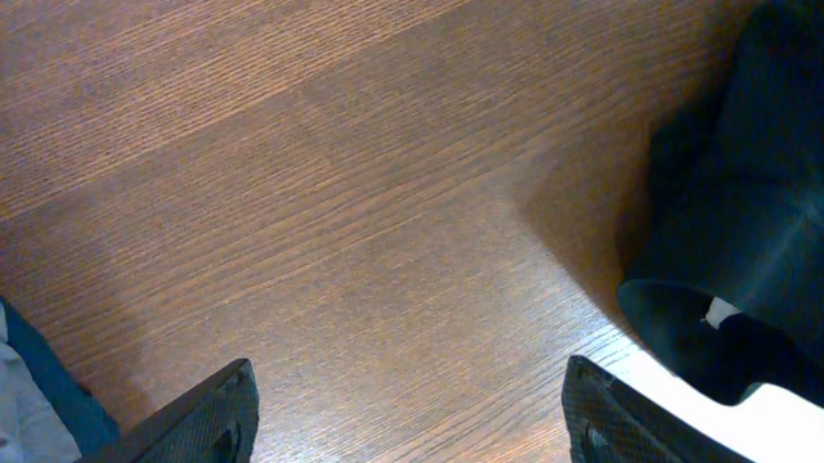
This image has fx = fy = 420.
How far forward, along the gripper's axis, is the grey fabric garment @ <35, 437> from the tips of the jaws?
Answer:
Close to 7.0 centimetres.
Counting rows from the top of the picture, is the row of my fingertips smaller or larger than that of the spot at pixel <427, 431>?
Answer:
The row number is smaller for the fingertips.
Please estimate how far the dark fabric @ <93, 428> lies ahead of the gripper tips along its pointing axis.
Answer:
About 9.5 centimetres.
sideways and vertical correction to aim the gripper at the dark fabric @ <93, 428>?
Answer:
Jog 18.7 centimetres left and 13.8 centimetres down.
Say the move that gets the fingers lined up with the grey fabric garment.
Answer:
Go 18.8 centimetres left and 11.2 centimetres down.
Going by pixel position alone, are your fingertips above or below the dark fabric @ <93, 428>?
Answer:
The fingertips appear above the dark fabric @ <93, 428> in the picture.
